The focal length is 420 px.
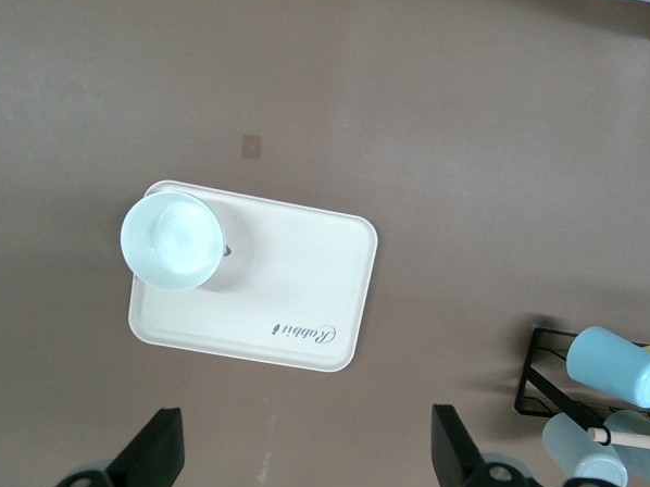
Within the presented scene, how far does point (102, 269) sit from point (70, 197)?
99 millimetres

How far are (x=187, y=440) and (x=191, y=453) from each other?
21mm

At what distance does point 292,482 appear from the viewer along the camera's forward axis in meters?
0.61

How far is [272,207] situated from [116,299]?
242 mm

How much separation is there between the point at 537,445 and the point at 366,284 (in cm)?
37.0

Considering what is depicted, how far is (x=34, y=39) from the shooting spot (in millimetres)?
515

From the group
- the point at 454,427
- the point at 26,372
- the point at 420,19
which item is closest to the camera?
the point at 454,427

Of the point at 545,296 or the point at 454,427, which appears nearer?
the point at 454,427

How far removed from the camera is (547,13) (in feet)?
1.75

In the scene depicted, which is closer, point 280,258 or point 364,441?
point 280,258

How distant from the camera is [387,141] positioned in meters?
0.55

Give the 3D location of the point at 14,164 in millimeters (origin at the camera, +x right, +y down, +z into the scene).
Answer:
(-387, -98, 535)

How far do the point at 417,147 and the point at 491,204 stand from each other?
12.9 cm

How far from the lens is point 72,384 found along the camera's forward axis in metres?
0.58

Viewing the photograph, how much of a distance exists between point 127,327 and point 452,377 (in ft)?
1.51

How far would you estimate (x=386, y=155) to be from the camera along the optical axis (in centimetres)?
55.1

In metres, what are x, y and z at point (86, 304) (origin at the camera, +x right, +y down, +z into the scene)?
(-0.317, 0.082, 0.563)

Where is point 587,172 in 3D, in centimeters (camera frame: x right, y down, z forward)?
(35.9, -9.7, 56.4)

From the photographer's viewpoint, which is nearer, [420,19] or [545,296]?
[420,19]

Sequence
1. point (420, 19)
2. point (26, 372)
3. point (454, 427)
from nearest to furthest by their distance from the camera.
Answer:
1. point (454, 427)
2. point (420, 19)
3. point (26, 372)

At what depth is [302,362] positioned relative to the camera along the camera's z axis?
58.5 centimetres

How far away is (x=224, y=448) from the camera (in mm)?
599

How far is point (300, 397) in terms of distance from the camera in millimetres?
593
